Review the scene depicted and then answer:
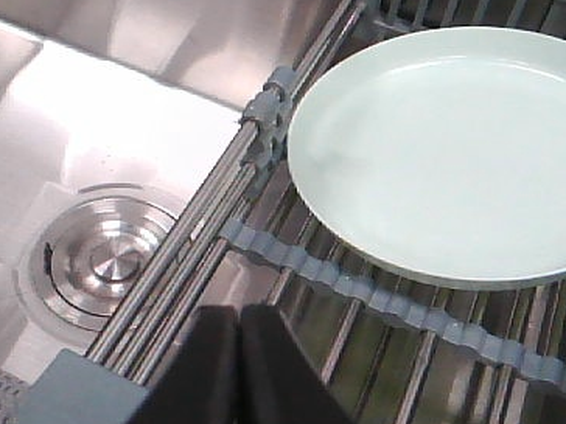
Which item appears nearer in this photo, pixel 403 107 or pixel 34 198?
pixel 403 107

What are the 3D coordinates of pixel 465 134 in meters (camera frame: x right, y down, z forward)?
(0.094, -0.040, 0.399)

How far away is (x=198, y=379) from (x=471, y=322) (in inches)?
11.69

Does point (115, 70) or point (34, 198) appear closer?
point (34, 198)

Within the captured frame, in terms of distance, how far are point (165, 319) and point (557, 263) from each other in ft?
0.555

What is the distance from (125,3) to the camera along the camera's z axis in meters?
0.578

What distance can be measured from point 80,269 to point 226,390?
42.4cm

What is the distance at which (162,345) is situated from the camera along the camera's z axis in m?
0.295

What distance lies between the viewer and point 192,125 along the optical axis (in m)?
0.585

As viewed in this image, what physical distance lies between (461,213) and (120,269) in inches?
9.25

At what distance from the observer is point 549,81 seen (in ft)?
1.350

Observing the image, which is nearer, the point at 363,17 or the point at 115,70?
the point at 363,17

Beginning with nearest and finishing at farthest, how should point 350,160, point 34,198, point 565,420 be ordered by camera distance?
1. point 565,420
2. point 350,160
3. point 34,198

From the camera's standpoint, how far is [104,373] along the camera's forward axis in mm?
229

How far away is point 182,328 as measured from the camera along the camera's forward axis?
0.320 metres

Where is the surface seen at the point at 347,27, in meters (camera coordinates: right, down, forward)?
(0.038, -0.109, 0.449)

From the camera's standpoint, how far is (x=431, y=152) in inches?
15.53

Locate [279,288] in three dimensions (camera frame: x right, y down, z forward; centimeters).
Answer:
(-0.2, 3.6, 36.1)

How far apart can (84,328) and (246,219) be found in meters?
0.150

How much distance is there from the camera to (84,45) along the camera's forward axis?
0.624 m

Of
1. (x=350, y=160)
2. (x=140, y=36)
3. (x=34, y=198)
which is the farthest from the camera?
(x=140, y=36)

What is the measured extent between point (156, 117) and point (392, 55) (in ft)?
0.741

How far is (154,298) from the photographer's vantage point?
0.997 feet
